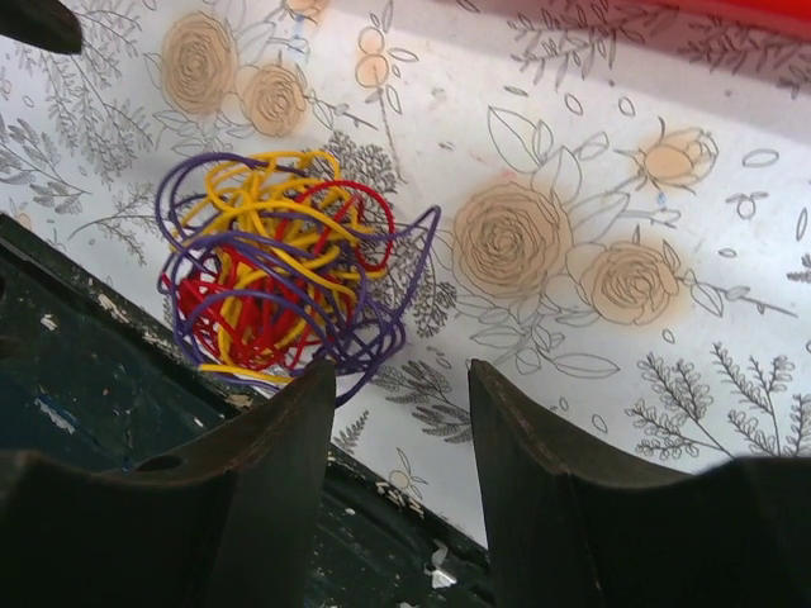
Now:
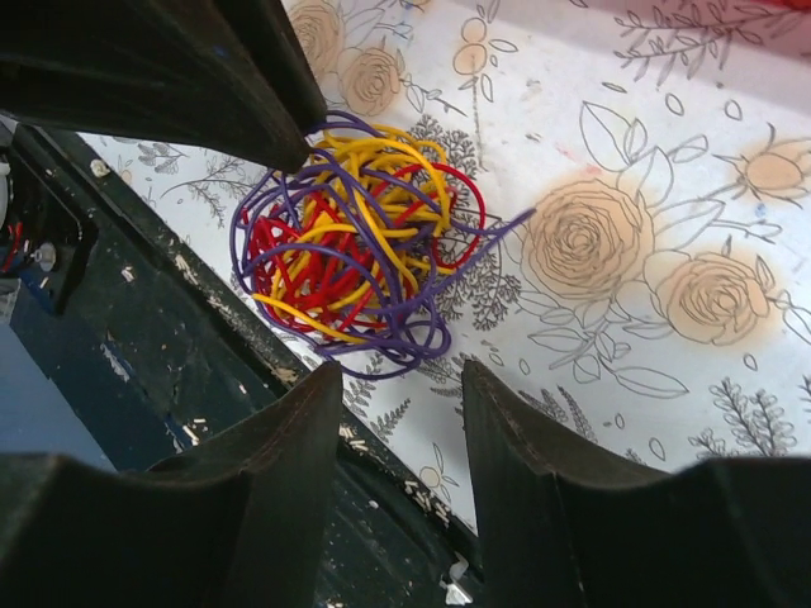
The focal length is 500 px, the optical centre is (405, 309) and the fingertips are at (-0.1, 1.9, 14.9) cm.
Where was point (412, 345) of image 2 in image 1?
[365, 351]
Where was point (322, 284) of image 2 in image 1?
[263, 327]
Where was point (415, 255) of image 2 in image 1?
[342, 267]
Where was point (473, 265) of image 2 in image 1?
[407, 276]
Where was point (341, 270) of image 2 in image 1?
[277, 312]
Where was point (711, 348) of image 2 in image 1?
[634, 328]
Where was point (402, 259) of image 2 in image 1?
[331, 279]
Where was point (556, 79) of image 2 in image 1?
[460, 86]
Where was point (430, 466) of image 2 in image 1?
[398, 470]
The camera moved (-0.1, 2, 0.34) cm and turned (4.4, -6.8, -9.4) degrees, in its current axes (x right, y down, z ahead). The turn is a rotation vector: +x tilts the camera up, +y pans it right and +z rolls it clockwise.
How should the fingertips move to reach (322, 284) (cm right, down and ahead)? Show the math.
In image 1: (263, 327)
Lens distortion: small
Without the rotation = (263, 327) rotated by (-4.4, 6.8, 9.4) degrees = (321, 346)
Shift in y = 346 - 284 = 62 px
Pixels from centre = 346 - 309 = 37 px
Depth = (focal length * move down - pixels from centre * move ahead) / shift = (500 * 2 - 37 * 0.34) / 62 = (1000 - 12.58) / 62 = 987.42 / 62 = 15.9 cm
Right of the camera = (x - centre x) * depth / focal length = (322 - 405) * 15.9 / 500 = -2.6 cm
Down from the camera = (y - centre y) * depth / focal length = (284 - 309) * 15.9 / 500 = -0.8 cm
From the fingertips = (right, down, depth) - fingertips = (-2.6, -0.8, 15.9) - (-0.1, 1.9, 14.9) = (-2.5, -2.7, 1.0) cm
If I closed now, would that point be between the fingertips? no
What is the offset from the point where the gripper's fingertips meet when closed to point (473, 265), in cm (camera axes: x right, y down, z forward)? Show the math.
In image 1: (407, 276)
Lens distortion: small
Without the rotation = (407, 276) rotated by (-4.4, 6.8, 9.4) degrees = (469, 320)
Shift in y = 320 - 265 = 55 px
Pixels from centre = 320 - 309 = 11 px
Depth = (focal length * move down - pixels from centre * move ahead) / shift = (500 * 2 - 11 * 0.34) / 55 = (1000 - 3.74) / 55 = 996.26 / 55 = 18.1 cm
Right of the camera = (x - centre x) * depth / focal length = (473 - 405) * 18.1 / 500 = 2.5 cm
Down from the camera = (y - centre y) * depth / focal length = (265 - 309) * 18.1 / 500 = -1.6 cm
From the fingertips = (right, down, depth) - fingertips = (2.5, -1.6, 18.1) - (-0.1, 1.9, 14.9) = (2.6, -3.5, 3.2) cm
If I closed now, would that point be between the fingertips? no
